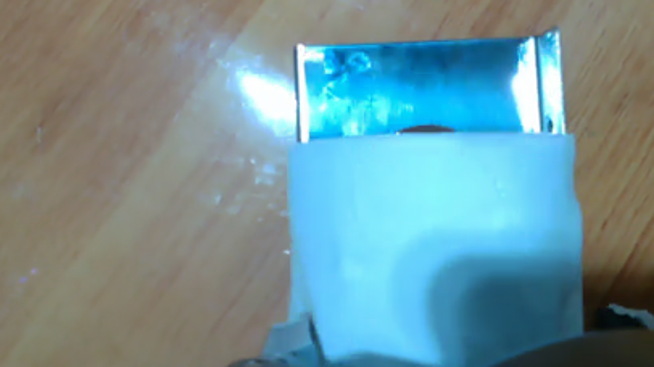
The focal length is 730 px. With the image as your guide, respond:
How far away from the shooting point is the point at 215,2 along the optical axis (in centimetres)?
29.6

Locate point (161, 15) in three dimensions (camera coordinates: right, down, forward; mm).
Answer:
(-68, -69, 297)

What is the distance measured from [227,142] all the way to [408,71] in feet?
0.256

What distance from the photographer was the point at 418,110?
0.287 m

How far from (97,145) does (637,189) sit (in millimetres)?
217

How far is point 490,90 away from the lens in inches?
11.31

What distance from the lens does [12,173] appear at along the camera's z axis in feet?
0.979

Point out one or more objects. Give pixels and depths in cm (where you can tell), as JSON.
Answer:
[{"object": "shiny holder", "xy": [424, 86], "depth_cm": 28.8}, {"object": "white roll", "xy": [432, 247]}]

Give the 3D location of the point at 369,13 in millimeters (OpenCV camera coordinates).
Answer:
(17, -69, 294)

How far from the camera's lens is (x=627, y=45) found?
11.40 inches

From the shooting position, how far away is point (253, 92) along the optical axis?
0.295 metres

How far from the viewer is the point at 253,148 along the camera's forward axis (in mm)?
295

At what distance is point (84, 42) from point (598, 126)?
21.0 centimetres

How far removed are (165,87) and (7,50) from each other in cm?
6.7

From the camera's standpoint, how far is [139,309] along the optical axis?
29.6 cm
